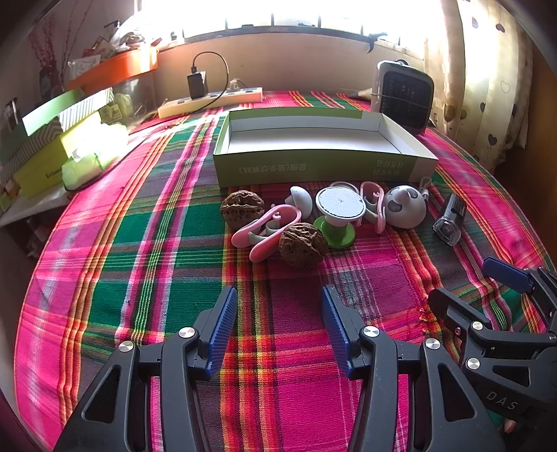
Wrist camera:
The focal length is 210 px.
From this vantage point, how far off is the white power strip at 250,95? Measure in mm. About 399 millimetres.
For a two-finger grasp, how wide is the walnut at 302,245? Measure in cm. That'd be about 2.9 centimetres.
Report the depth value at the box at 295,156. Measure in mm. Around 176 millimetres.
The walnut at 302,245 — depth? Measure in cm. The depth is 12.3 centimetres.
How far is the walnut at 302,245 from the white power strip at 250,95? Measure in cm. Just about 42.9 centimetres.
